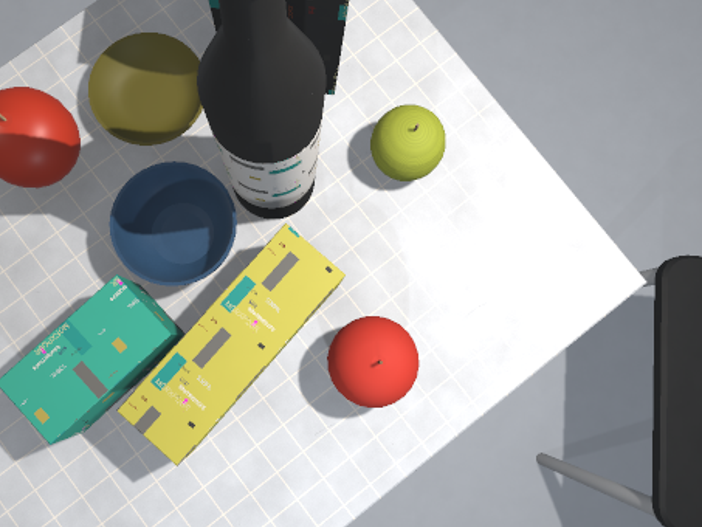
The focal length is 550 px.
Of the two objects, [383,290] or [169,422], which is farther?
[383,290]

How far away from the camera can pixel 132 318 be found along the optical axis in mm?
410

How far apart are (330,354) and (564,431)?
3.572 feet

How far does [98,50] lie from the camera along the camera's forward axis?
51.4 centimetres

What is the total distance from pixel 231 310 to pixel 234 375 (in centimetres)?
5.0

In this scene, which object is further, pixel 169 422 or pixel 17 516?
pixel 17 516

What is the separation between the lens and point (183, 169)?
466mm

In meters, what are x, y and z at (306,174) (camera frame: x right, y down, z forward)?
(-0.035, -0.066, 0.420)

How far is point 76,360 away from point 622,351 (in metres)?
1.318

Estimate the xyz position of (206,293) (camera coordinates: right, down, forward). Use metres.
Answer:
(-0.130, 0.027, 0.488)

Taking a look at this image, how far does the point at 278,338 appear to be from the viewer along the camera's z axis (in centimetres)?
41.7

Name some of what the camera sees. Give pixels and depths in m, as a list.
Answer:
- box (231, 344): 0.413 m
- bowl (172, 223): 0.491 m

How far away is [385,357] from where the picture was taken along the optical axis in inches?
16.78

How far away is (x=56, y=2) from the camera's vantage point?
4.550ft

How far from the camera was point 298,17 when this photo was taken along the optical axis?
1.359 feet

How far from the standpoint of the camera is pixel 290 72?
292 mm

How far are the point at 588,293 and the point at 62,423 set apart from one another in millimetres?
459
